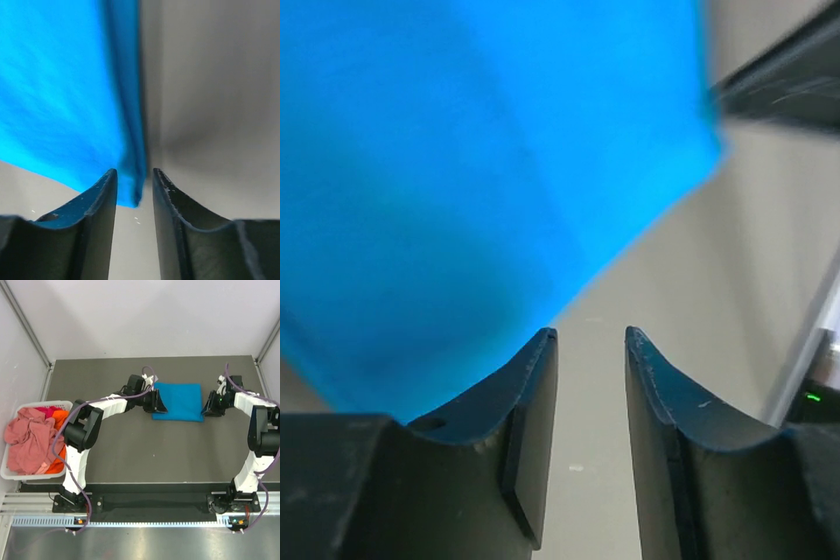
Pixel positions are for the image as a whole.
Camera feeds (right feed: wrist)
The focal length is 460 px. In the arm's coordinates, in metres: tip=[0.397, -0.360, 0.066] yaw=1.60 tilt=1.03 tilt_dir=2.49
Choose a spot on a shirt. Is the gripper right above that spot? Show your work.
Shirt: at (441, 175)
Going straight down, the gripper lands at: (505, 317)
Offset right in the picture ≈ -0.027 m
Offset up in the picture ≈ 0.055 m
Picture right, in the arm's axes = (cos(yaw), sin(yaw)) = (cos(1.60), sin(1.60)) = (-0.029, 1.000)
Picture up, in the arm's axes = (-sin(yaw), cos(yaw)) = (-1.000, -0.029)
Move = offset right · picture right + offset up · picture up = -0.027 · (-0.029, 1.000) + 0.055 · (-1.000, -0.029) = (-0.054, -0.029) m
New position = tip + move = (0.397, -0.360) + (-0.054, -0.029) = (0.343, -0.389) m
Length of the move = √((-0.054)² + (-0.029)²) = 0.061 m
Lined up (within 0.02 m)? 0.061 ≥ 0.02, so no
